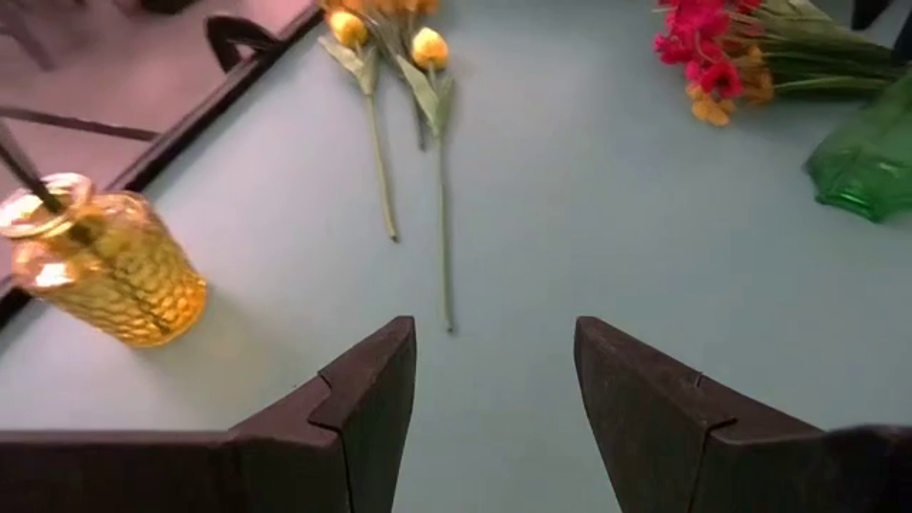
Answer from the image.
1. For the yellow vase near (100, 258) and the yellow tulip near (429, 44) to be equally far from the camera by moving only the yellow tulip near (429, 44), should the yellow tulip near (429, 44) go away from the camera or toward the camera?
toward the camera
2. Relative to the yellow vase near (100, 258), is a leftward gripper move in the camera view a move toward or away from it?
toward
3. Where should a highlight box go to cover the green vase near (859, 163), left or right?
right
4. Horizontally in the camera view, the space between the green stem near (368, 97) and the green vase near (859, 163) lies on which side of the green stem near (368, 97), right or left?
right
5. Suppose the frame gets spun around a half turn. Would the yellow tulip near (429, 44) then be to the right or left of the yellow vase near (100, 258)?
left
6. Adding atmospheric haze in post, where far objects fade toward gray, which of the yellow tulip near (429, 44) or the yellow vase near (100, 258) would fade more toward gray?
the yellow tulip
